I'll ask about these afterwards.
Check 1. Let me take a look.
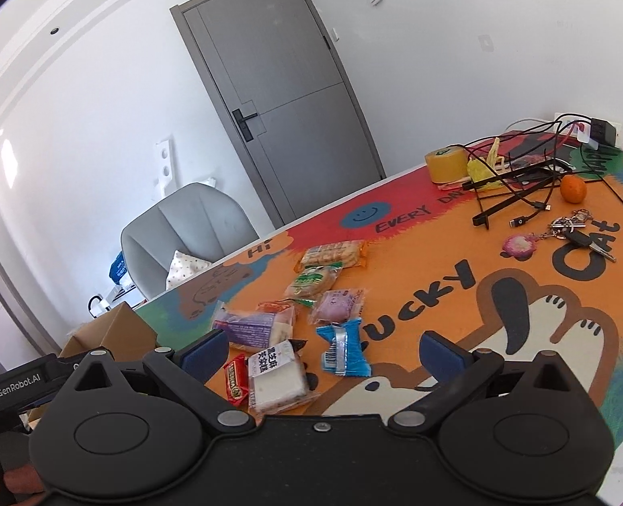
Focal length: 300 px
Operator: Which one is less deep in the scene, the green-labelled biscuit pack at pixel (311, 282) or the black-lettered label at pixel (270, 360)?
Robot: The nearer one is the black-lettered label.
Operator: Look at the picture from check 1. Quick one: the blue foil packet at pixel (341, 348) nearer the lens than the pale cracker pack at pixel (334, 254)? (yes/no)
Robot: yes
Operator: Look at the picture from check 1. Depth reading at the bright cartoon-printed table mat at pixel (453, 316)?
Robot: About 24.8 cm from the camera.
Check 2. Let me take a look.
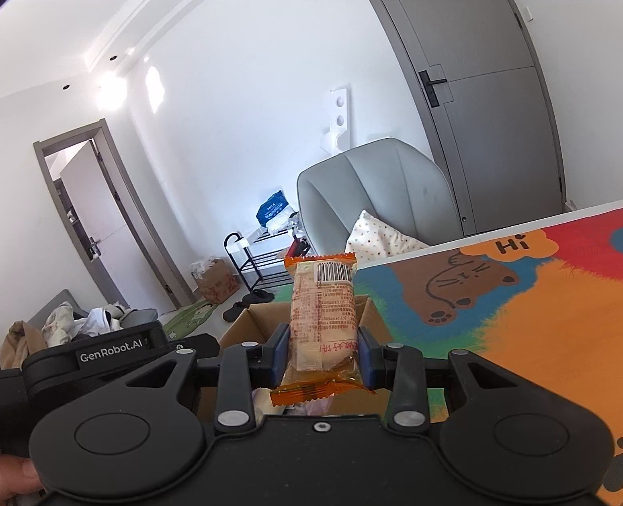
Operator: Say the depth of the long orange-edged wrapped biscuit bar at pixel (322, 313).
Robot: Maybe 13.1 cm.
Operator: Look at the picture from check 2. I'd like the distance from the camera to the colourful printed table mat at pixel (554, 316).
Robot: Maybe 23.8 cm.
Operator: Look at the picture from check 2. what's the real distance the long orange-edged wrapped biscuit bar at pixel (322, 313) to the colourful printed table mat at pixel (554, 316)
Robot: Around 28.1 cm, point to point.
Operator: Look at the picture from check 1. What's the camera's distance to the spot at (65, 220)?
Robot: I'd say 170.6 cm.
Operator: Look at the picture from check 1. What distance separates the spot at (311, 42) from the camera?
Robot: Its depth is about 158.0 cm.
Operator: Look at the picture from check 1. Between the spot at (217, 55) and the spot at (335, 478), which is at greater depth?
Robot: Probably the spot at (217, 55).
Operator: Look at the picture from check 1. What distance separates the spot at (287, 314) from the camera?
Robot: 31.0 cm.
